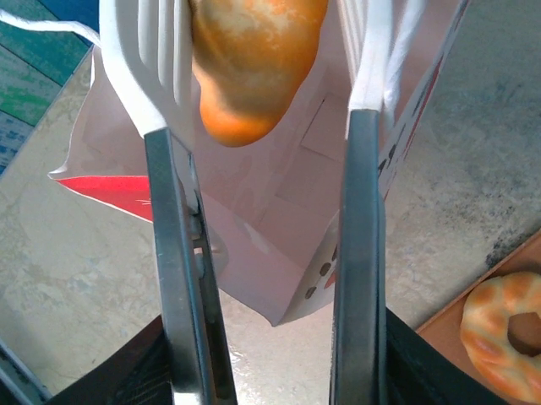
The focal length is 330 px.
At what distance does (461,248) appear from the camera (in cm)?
32.1

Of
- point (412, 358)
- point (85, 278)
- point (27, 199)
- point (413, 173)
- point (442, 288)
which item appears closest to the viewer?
point (412, 358)

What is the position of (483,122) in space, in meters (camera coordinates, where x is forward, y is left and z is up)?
(0.343, -0.223, 0.081)

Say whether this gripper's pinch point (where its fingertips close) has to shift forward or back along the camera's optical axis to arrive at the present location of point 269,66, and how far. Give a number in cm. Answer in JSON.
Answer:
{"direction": "forward", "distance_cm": 3.1}

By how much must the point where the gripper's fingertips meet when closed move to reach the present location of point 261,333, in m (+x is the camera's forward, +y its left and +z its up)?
(0.249, 0.011, -0.107)

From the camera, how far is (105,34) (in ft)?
0.294

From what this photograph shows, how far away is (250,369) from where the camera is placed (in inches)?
13.36

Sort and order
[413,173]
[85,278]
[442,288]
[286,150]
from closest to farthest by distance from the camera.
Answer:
1. [442,288]
2. [413,173]
3. [286,150]
4. [85,278]

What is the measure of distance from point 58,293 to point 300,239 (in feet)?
1.021

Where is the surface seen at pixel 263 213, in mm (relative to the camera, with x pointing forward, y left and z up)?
(375, 8, -14)

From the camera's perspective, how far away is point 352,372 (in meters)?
0.065

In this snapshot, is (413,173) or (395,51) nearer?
(395,51)

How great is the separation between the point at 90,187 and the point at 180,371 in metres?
0.081

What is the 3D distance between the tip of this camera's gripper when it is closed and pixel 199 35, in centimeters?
10.1

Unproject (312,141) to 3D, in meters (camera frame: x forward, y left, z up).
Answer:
(0.378, -0.048, 0.068)

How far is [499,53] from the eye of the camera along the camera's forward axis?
35.5cm

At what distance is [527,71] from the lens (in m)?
0.344

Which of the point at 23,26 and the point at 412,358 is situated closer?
the point at 412,358

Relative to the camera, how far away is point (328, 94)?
384 mm

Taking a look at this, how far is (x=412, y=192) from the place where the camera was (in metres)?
0.343

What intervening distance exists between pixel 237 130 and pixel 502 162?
310mm

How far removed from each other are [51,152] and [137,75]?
465 mm

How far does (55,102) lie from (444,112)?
52.4 centimetres

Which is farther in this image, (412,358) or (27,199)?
(27,199)

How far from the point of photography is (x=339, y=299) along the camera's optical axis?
0.228 feet

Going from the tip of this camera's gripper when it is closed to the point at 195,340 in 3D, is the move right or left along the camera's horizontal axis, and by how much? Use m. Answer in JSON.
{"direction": "left", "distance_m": 0.018}

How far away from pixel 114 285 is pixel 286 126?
27.9 cm
